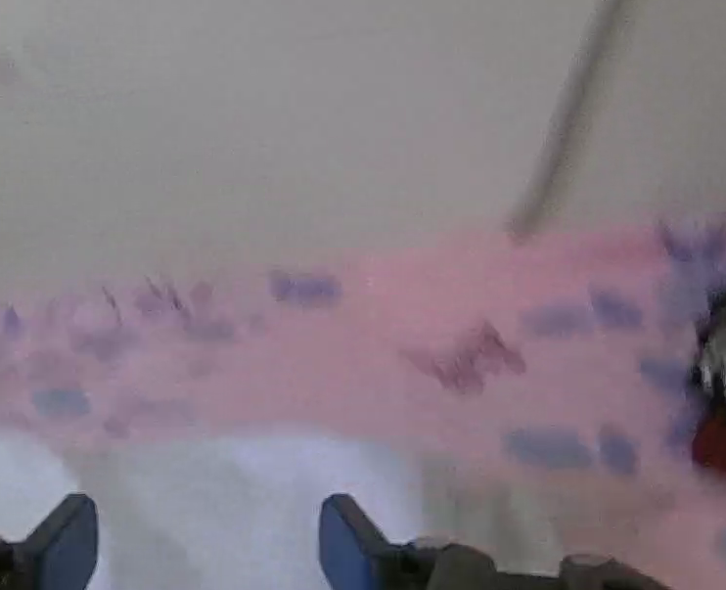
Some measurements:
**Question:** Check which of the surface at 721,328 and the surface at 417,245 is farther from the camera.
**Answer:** Out of the surface at 721,328 and the surface at 417,245, the one further from the camera is the surface at 417,245.

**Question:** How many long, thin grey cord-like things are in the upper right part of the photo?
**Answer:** Just one

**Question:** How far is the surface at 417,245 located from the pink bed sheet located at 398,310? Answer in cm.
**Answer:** As the crow flies, the surface at 417,245 to the pink bed sheet located at 398,310 is 4.5 cm.

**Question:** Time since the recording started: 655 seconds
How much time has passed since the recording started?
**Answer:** 655 seconds have passed since the recording started.

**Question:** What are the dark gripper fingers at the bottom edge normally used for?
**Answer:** They are used for grasping and holding objects.

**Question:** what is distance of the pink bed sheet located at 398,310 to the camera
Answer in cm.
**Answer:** Relative to the camera, the pink bed sheet located at 398,310 sits at a depth of 47.0 cm.

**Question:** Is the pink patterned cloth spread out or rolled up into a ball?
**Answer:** The pink patterned cloth is spread out.

